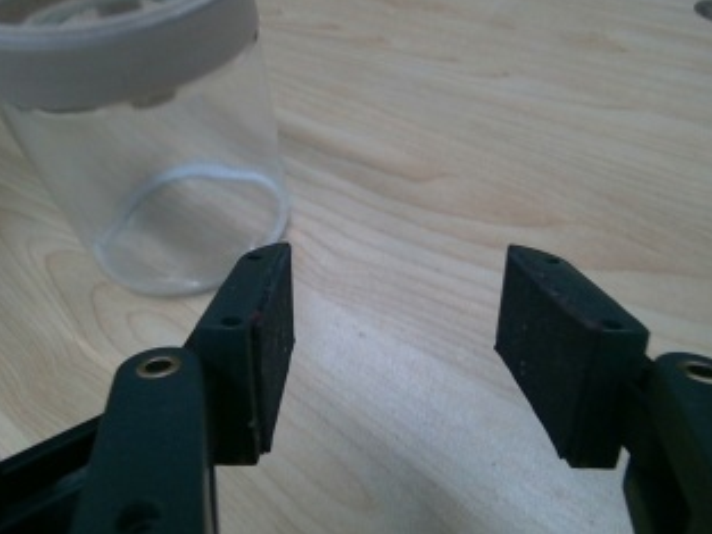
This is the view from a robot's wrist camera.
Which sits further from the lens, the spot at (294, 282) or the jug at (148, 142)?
the spot at (294, 282)
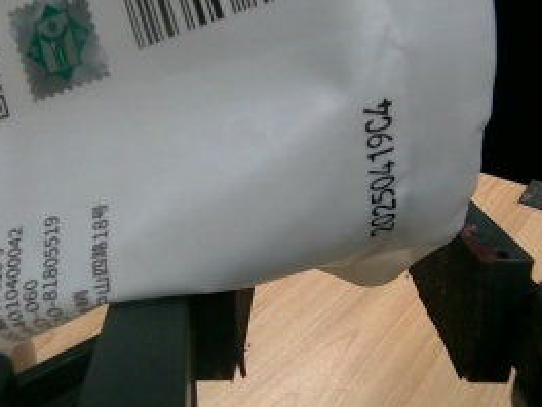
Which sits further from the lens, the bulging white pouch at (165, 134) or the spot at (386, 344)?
the spot at (386, 344)
